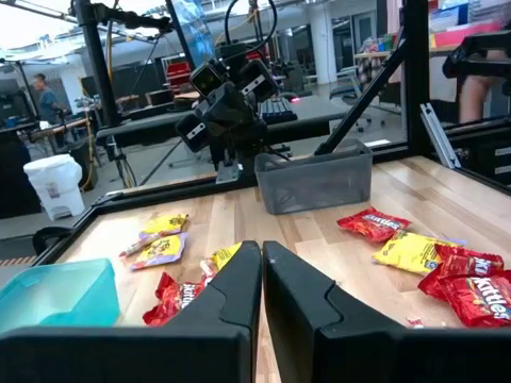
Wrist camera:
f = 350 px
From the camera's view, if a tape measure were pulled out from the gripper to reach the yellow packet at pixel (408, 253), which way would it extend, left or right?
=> right
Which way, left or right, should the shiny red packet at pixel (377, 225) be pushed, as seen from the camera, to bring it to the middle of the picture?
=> left
